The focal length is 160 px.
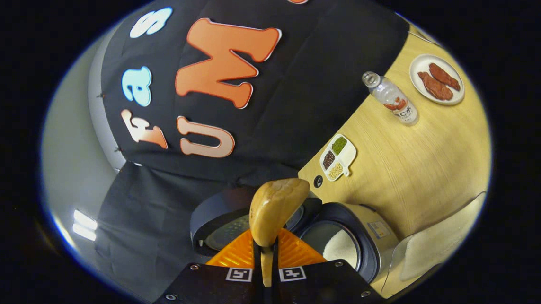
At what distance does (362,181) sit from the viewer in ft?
1.279

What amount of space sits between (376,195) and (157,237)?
1.173 m

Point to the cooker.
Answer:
(352,241)

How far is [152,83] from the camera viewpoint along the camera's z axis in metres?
0.425

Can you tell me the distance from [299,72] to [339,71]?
13.7 centimetres

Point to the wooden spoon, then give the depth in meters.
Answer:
(274, 207), 0.089 meters

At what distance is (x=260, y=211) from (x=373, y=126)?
1.576 feet

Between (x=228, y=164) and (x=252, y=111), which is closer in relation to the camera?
(x=252, y=111)

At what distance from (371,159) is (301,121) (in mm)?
319

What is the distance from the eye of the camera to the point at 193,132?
0.616 m

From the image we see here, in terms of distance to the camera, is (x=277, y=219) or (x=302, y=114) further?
(x=302, y=114)

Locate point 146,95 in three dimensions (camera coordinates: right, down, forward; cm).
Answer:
(-54.3, -29.8, 45.9)

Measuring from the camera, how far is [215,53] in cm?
37.2

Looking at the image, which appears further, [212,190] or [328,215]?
[212,190]

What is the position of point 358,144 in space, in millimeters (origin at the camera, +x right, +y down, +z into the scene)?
(299, -32, 458)

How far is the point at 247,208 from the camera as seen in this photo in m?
0.158

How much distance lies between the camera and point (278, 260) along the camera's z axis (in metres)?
0.076

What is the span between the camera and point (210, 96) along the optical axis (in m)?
0.499

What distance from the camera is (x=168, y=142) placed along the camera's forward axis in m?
0.659
